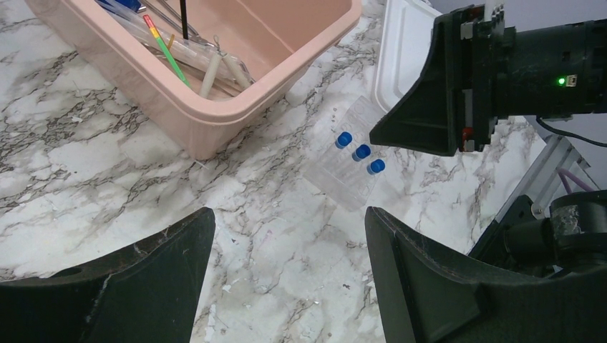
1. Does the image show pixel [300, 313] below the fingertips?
yes
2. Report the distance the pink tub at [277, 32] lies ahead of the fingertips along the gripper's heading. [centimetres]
29.3
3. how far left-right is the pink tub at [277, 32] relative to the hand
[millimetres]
26 to the left
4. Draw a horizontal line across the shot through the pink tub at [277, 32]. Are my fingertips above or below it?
below
